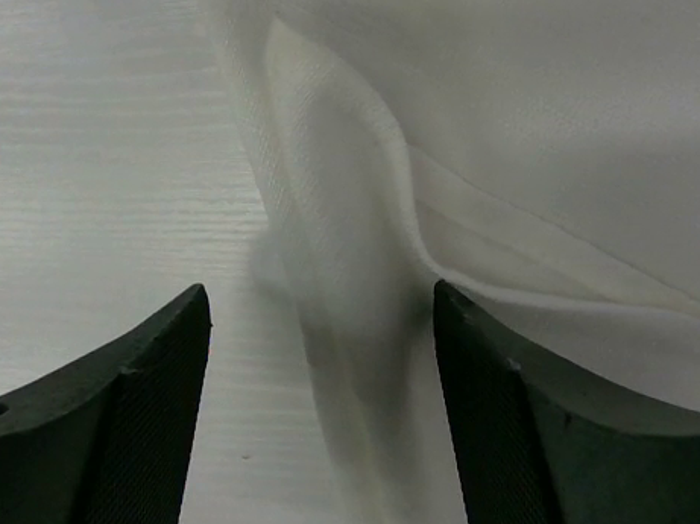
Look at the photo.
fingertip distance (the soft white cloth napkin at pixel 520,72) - 7 cm.
